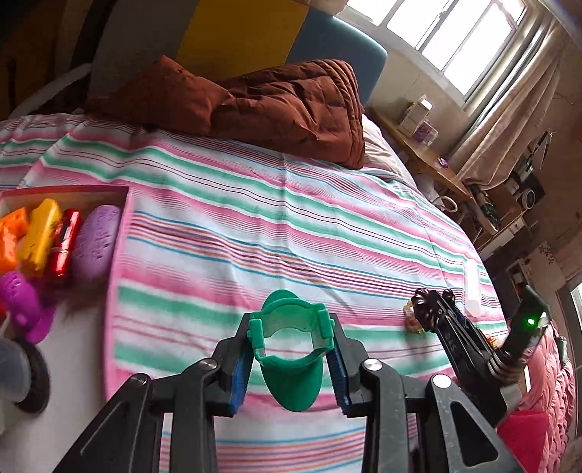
- farther from camera (the point at (132, 141) vs the point at (416, 281)): point at (416, 281)
- farther from camera (the point at (125, 127) vs the point at (418, 254)): point at (418, 254)
- farther from camera (the point at (371, 314) vs the point at (212, 135)): point at (212, 135)
- the point at (119, 104) camera range (cm): 25
